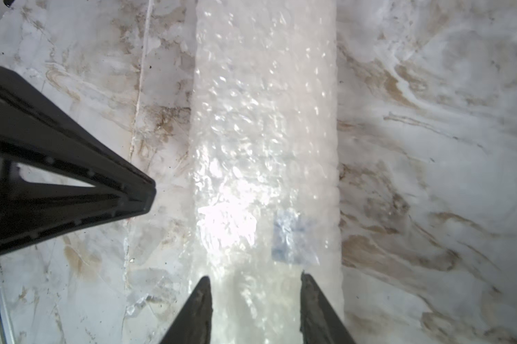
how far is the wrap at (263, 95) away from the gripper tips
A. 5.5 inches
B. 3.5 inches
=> B
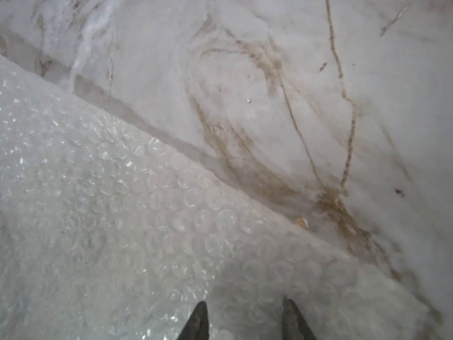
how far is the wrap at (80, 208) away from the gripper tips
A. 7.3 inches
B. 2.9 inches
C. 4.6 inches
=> C
